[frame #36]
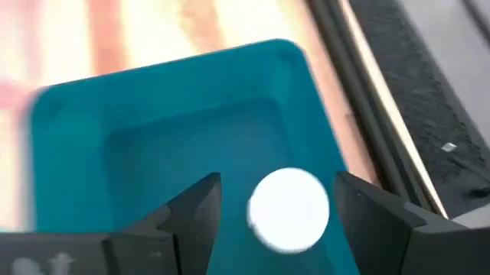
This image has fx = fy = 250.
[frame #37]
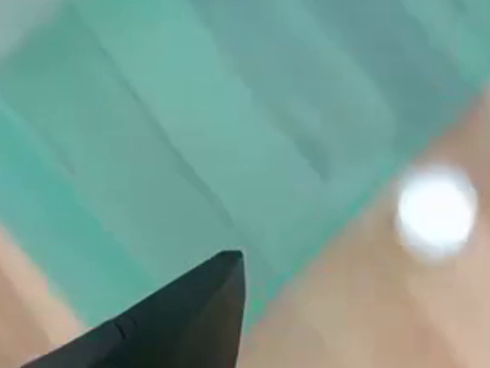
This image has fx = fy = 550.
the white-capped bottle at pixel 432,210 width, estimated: 4 centimetres
